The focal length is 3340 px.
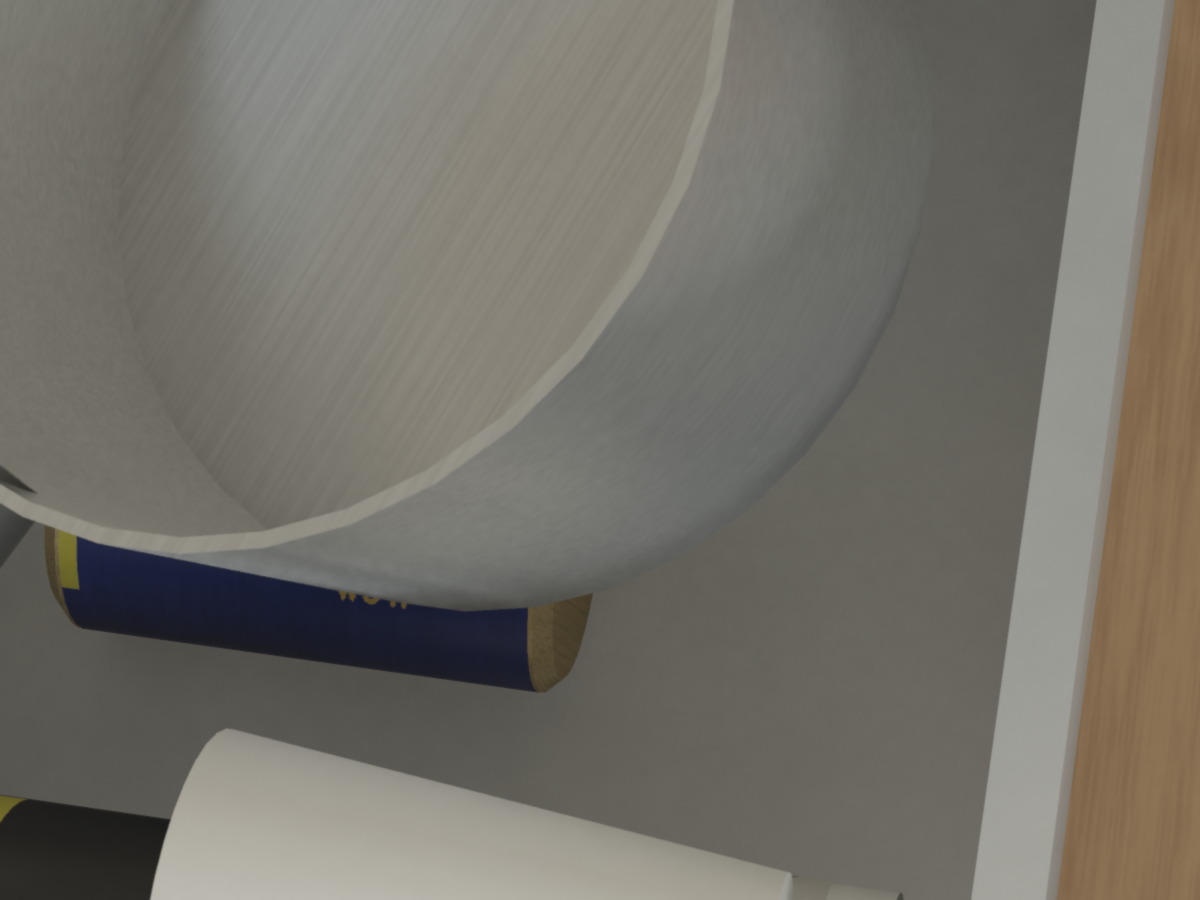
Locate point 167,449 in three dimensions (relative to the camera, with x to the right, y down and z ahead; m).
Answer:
(-0.093, 0.000, 0.722)

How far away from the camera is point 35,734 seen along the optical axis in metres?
0.825

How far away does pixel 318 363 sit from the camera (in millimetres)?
724

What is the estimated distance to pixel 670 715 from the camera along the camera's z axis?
80.8 centimetres

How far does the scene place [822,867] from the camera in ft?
2.597

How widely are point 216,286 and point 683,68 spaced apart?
0.385ft

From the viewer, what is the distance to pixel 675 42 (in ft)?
2.298

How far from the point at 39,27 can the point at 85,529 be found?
0.155 metres

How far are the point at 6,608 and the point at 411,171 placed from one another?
0.187m

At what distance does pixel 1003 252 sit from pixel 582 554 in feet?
0.720

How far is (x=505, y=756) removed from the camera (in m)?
0.809

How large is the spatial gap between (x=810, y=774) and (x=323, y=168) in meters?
0.191

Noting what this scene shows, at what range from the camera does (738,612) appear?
0.815 metres

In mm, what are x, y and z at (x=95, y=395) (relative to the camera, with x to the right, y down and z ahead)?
(-107, -12, 711)

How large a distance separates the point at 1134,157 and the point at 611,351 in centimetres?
13.9

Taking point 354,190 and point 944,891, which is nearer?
point 354,190

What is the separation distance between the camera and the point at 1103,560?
81.2cm

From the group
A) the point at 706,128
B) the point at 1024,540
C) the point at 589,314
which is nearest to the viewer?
the point at 706,128

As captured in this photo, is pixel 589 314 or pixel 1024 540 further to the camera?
pixel 589 314

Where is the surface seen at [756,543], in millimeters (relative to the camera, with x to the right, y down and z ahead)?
(38, 23, 820)

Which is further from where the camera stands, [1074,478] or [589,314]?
[589,314]

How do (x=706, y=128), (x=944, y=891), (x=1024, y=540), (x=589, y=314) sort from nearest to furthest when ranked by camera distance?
(x=706, y=128) → (x=1024, y=540) → (x=589, y=314) → (x=944, y=891)

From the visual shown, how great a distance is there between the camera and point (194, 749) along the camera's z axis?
0.819 m
